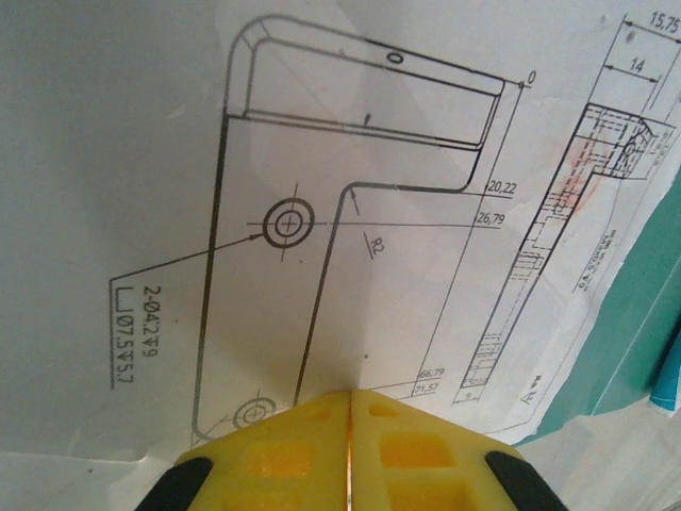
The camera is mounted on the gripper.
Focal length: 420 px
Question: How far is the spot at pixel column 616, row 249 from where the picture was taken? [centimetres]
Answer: 11.3 centimetres

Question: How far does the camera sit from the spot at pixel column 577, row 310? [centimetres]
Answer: 12.1 centimetres

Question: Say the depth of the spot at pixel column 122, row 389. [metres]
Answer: 0.069 metres

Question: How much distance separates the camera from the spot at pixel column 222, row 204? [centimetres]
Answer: 6.1 centimetres

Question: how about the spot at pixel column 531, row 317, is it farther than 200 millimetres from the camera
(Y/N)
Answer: N

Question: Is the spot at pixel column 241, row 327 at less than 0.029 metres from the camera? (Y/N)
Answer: N

